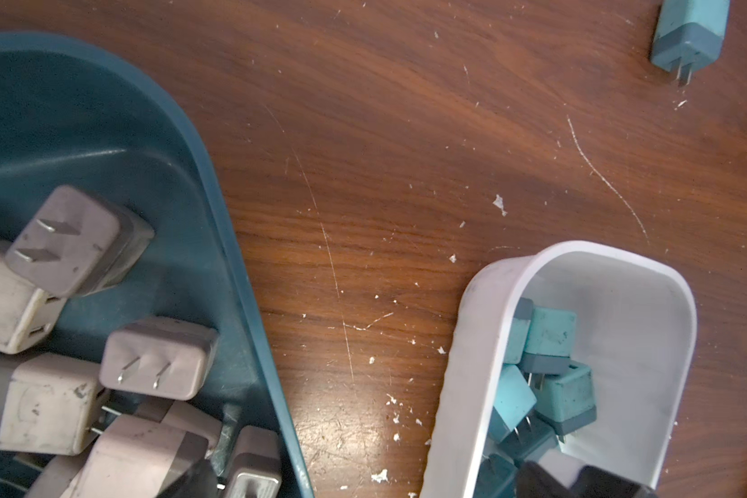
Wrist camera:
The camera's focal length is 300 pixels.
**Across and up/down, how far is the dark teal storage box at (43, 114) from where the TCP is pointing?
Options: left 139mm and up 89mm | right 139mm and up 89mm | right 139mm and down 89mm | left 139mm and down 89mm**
left 139mm and up 89mm

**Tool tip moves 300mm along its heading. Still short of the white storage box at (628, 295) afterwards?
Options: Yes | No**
No

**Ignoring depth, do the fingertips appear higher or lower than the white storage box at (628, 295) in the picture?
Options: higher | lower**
lower

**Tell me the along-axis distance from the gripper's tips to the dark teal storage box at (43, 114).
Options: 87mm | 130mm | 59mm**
87mm

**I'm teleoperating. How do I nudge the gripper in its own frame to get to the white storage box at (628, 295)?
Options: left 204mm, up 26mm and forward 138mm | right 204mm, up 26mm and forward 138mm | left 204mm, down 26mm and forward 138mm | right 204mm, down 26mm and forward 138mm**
right 204mm, down 26mm and forward 138mm

